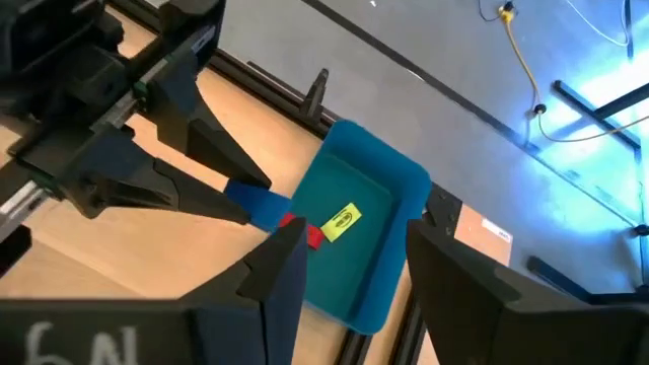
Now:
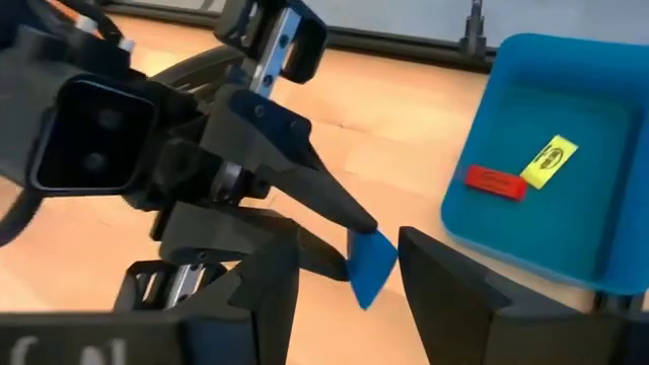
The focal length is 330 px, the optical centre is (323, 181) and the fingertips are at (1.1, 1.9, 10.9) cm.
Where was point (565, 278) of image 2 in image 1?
[333, 320]
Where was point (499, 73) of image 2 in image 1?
[327, 143]
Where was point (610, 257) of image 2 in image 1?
[362, 304]
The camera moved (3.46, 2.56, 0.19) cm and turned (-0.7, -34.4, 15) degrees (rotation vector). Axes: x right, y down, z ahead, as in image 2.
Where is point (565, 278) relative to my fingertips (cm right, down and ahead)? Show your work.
Match in image 1: (333, 320)
Lens distortion: small
With the camera's turn undone = (333, 320) rotated by (0.7, 34.4, -15) degrees = (612, 313)
Disparity in x = 612 - 565 = 47 px
Pixels from centre = 612 - 323 = 289 px
Depth = (focal length × move right - pixels from centre × move ahead) / disparity = (330 × 3.46 - 289 × 0.19) / 47 = (1141.8 - 54.91) / 47 = 1086.89 / 47 = 23.1 cm
Right of the camera ≈ 17.1 cm
Down from the camera ≈ 6.9 cm
Offset = (right, down, depth) - fingertips = (17.1, 6.9, 23.1) - (1.1, 1.9, 10.9) = (16.0, 5.0, 12.2) cm
Would the fingertips close on that exact spot? no
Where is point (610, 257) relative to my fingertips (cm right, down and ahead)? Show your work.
Match in image 1: (362, 304)
Lens distortion: too large to triangulate
Depth ≈ 25.2 cm
Right of the camera ≈ 22.3 cm
Down from the camera ≈ 5.9 cm
Offset = (right, down, depth) - fingertips = (22.3, 5.9, 25.2) - (1.1, 1.9, 10.9) = (21.2, 4.0, 14.3) cm
Would the fingertips close on that exact spot? no
